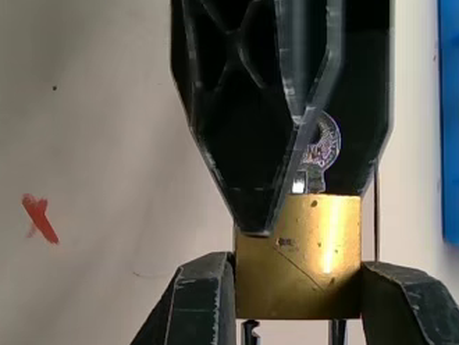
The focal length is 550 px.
Q: How wide does the brass padlock measure? Tell me briefly.
A: 24 mm wide.
Q: Estimate the distance from the camera to the brass padlock. Tell me briefly.
A: The camera is 103 mm from the brass padlock.
